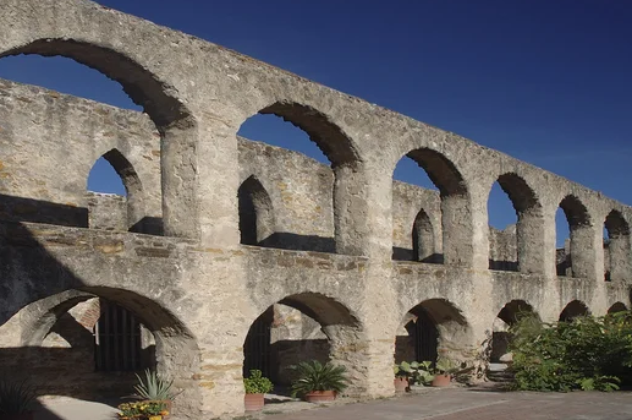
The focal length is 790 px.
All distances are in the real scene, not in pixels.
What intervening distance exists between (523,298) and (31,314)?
990cm

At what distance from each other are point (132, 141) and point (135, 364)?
13.8ft

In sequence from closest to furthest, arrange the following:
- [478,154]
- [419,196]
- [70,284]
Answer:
[70,284] < [478,154] < [419,196]

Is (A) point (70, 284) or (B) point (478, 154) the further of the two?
(B) point (478, 154)

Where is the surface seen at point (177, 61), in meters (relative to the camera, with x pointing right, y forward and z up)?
(-1.85, 10.62, 1.99)

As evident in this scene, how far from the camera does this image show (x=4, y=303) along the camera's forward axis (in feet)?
28.2

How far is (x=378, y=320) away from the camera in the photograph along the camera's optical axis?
1306 cm

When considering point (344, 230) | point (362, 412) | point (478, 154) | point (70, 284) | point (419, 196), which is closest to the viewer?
point (70, 284)

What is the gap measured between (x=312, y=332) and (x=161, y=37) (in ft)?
26.6

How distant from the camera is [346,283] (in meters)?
12.6

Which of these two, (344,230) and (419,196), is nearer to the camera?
(344,230)

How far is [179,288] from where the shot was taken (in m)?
10.2

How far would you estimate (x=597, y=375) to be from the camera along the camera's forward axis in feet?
45.3

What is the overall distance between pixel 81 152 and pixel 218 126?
425 centimetres

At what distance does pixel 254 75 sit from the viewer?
1168 cm

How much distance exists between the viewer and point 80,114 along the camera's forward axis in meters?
14.4

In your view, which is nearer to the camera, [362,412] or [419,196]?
[362,412]

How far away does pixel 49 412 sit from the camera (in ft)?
40.0

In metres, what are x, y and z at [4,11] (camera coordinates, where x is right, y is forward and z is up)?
(-3.50, 8.93, 2.22)

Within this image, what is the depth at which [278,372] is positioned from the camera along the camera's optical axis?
1633 cm

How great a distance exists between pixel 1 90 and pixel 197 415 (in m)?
6.74

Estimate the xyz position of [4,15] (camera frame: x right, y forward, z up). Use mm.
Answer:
(-3494, 8918, 2179)

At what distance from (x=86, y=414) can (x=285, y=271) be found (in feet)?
12.0
